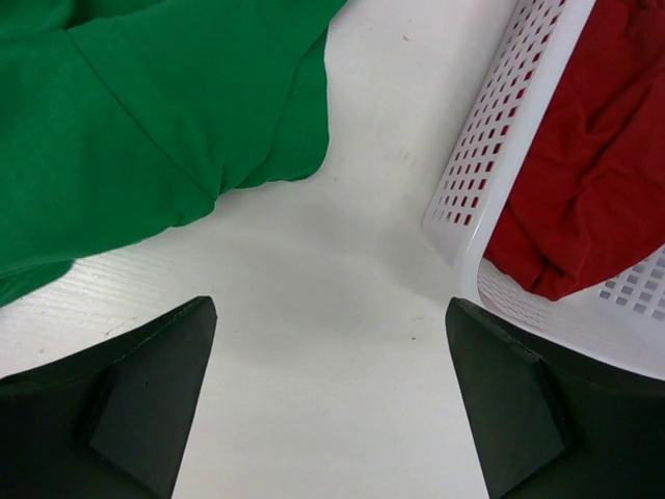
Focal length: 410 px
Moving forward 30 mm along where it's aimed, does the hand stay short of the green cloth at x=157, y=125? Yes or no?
yes
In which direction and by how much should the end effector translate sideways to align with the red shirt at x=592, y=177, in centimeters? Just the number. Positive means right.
19.1
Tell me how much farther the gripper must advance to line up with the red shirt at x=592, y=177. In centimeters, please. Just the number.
15.2
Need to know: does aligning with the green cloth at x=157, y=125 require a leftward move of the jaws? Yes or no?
yes
